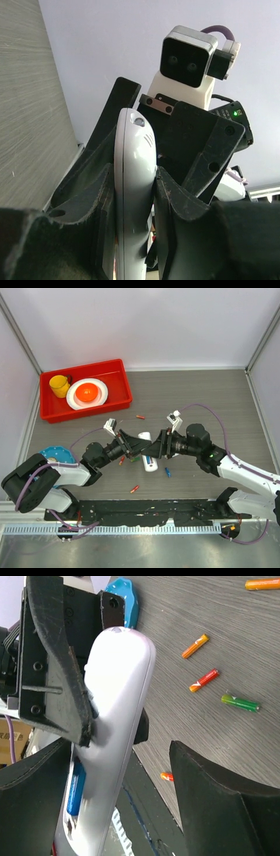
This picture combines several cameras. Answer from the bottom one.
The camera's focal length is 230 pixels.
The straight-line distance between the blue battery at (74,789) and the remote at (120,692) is 6.6 centimetres.
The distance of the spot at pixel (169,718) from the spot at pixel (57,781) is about 25.0 centimetres.
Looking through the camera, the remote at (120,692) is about 9.9 centimetres away.
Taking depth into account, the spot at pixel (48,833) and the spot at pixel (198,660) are 28.7 centimetres apart.
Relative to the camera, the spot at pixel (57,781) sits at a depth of 11.8 centimetres.
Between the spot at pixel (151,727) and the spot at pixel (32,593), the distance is 27.4 centimetres.
